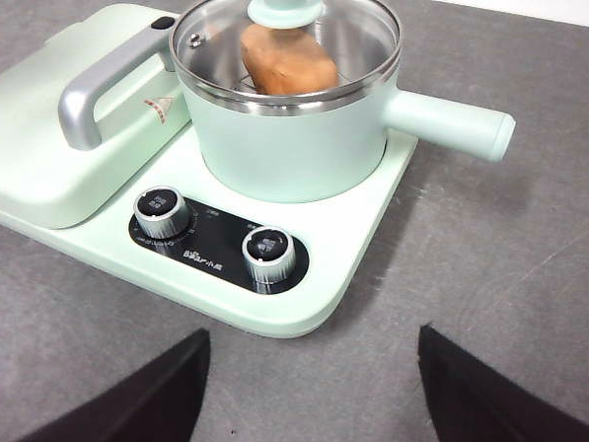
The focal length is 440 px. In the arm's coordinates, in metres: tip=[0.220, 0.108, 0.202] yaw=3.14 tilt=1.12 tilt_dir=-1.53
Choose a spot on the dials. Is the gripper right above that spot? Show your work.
Dials: pixel (269, 249)
Where the gripper would land: below the picture
Gap right in the picture ~ -0.035 m
Gap up in the picture ~ 0.124 m
Picture right, in the arm's axes = (cos(yaw), sin(yaw)) = (cos(3.14), sin(3.14)) = (-1.000, 0.002)
Picture up, in the arm's axes = (-sin(yaw), cos(yaw)) = (-0.002, -1.000)
Move = gap right * picture right + gap up * picture up = -0.035 * (-1.000, 0.002) + 0.124 * (-0.002, -1.000) = (0.035, -0.124) m
New position = tip + move = (0.220, 0.108) + (0.035, -0.124) = (0.255, -0.016) m
Length of the move = sqrt(0.035**2 + (-0.124)**2) = 0.129 m
Lined up (within 0.02 m)? 0.129 >= 0.02, so no
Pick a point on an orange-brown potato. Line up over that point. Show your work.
Orange-brown potato: pixel (287, 61)
Where the gripper would land: below the picture
Gap right in the picture ~ -0.020 m
Gap up in the picture ~ 0.233 m
Picture right, in the arm's axes = (cos(yaw), sin(yaw)) = (cos(3.14), sin(3.14)) = (-1.000, 0.002)
Picture up, in the arm's axes = (-sin(yaw), cos(yaw)) = (-0.002, -1.000)
Move = gap right * picture right + gap up * picture up = -0.020 * (-1.000, 0.002) + 0.233 * (-0.002, -1.000) = (0.020, -0.233) m
New position = tip + move = (0.220, 0.108) + (0.020, -0.233) = (0.240, -0.125) m
Length of the move = sqrt(0.020**2 + (-0.233)**2) = 0.234 m
Lined up already (within 0.02 m)? 0.234 >= 0.02, so no
